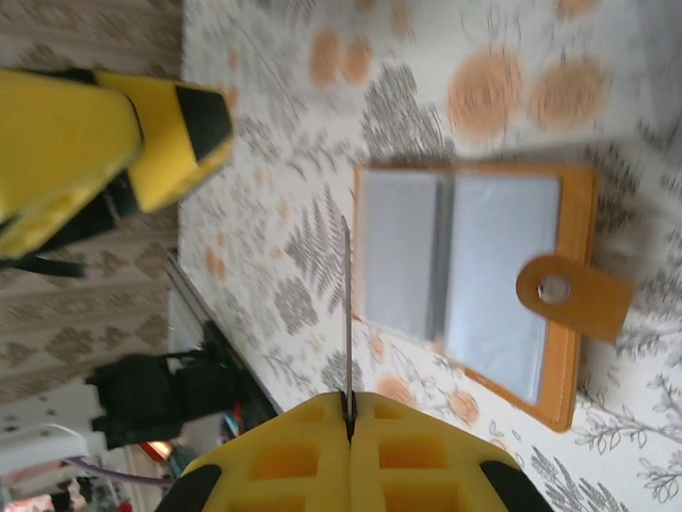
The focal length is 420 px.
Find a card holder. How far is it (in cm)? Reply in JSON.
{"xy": [453, 266], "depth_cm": 20.9}
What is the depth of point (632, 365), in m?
0.159
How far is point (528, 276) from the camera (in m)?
0.134
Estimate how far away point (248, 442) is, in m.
0.069
